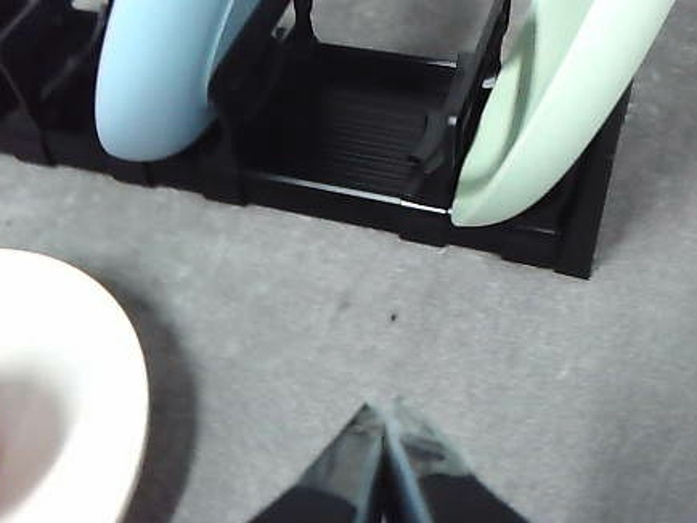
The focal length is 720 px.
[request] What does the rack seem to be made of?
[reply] Black plastic
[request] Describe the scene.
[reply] A black rack on a grey surface holds a light blue dish and a pale green dish upright. A white, rounded dish is partly visible at the left edge. The tips of a gripper show at the bottom.
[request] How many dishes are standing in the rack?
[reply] Two
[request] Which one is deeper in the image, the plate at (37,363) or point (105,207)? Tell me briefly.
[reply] It would be point (105,207).
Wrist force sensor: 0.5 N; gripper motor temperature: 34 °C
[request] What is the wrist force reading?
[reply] 0.5 N
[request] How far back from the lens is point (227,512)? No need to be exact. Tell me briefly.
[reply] Somewhere near 29 cm.
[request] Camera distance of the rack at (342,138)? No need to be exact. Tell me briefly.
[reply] It's roughly 40 cm from the lens.
